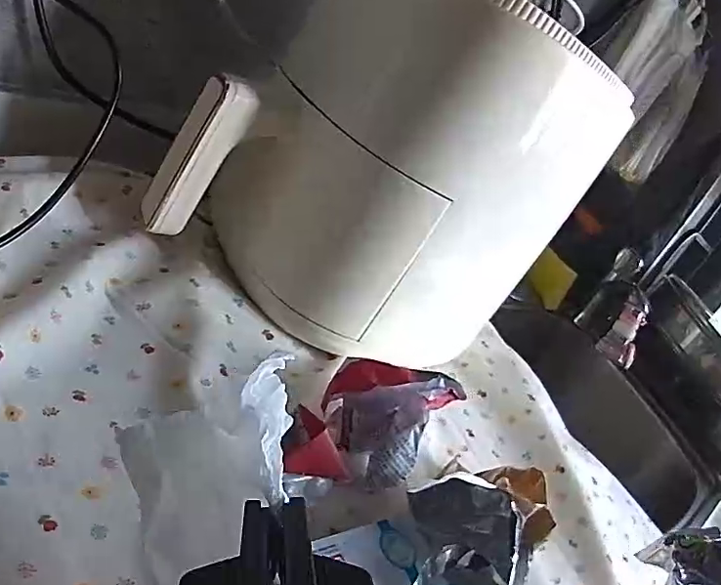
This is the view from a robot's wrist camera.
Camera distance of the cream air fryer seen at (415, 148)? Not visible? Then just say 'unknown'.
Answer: Approx. 32.2 centimeters.
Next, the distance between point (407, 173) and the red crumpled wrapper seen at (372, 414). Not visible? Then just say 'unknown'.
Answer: Approx. 13.1 centimeters.
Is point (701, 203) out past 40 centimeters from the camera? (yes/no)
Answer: Yes.
